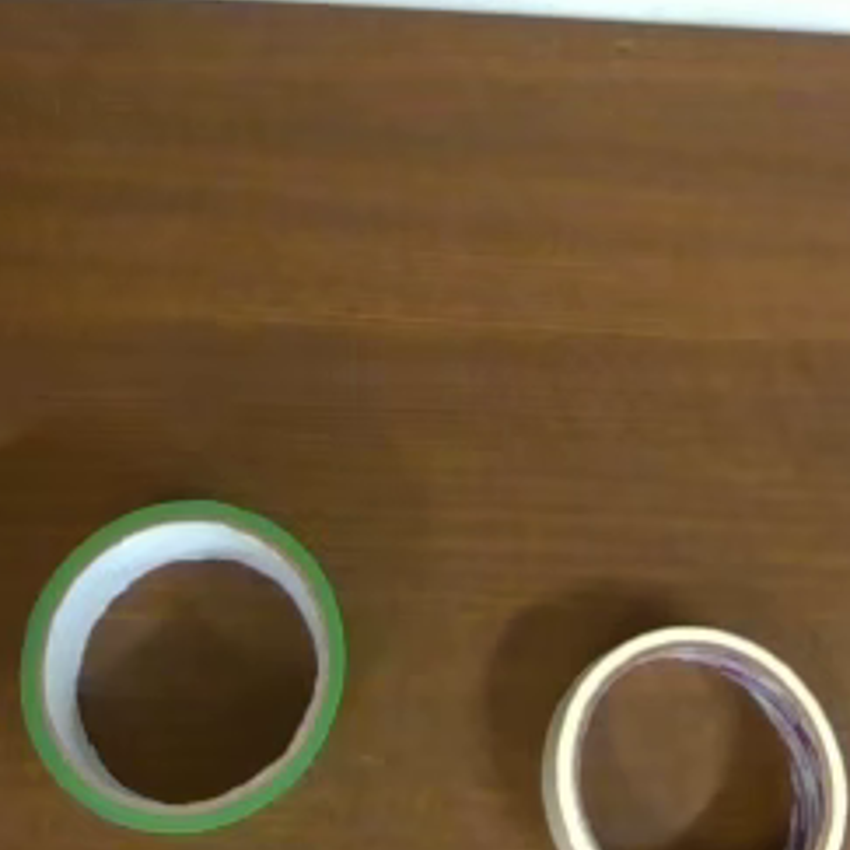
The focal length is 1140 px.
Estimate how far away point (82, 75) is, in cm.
45.2
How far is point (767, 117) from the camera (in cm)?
48.1
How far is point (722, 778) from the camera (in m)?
0.37
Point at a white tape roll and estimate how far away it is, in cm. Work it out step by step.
Location: (708, 648)
Edges: (543, 776), (844, 776)
Size in pixels = 844 - 543 = 301 px
Physical size ≈ 9.3 cm
Depth = focal length * physical size / size in pixels = 1140 * 9.3 / 301 = 35.2 cm
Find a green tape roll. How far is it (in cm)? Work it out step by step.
Location: (187, 529)
Edges: (183, 501), (183, 834)
Size in pixels = 834 - 501 = 333 px
Physical size ≈ 8.9 cm
Depth = focal length * physical size / size in pixels = 1140 * 8.9 / 333 = 30.5 cm
